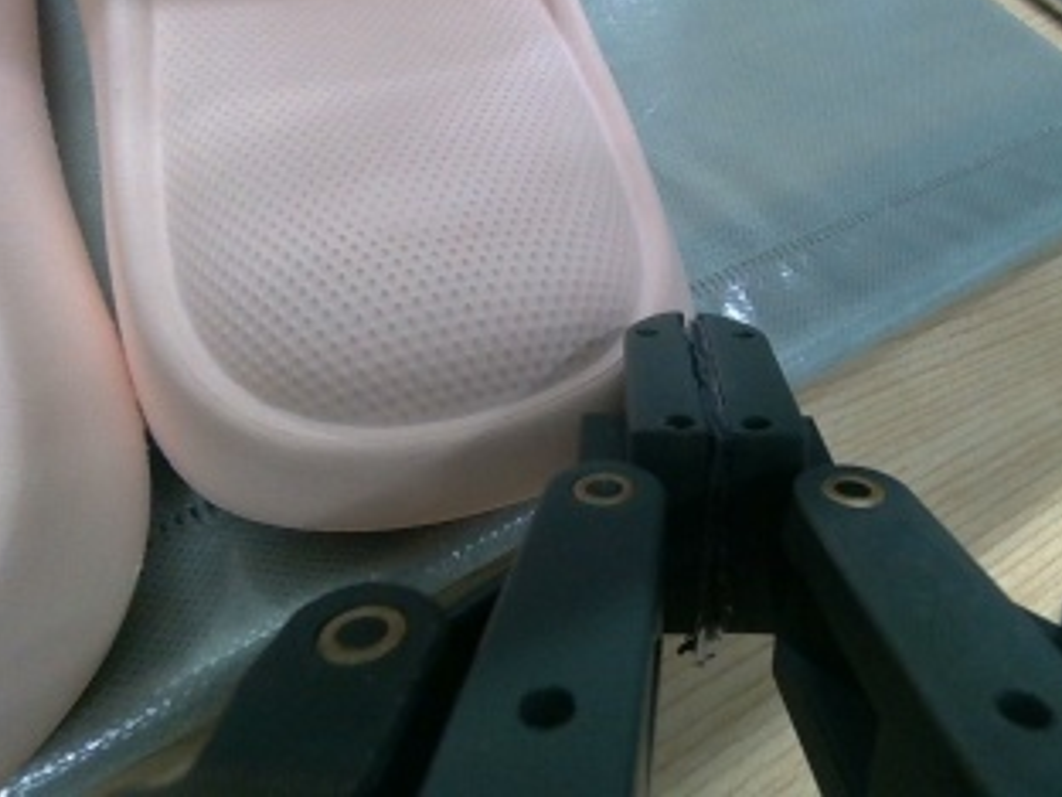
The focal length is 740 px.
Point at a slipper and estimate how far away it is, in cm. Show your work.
Position in the image: (393, 253)
Edge pixels: (114, 269), (658, 201)
Size in pixels = sqrt((658 - 114)^2 + (269 - 201)^2) = 548 px
Real size ≈ 8.0 cm
Distance from the camera = focal length * real size / size in pixels = 740 * 8.0 / 548 = 10.8 cm
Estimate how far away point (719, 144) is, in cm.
17.5
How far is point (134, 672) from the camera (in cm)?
9.4
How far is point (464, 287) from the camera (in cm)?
10.5
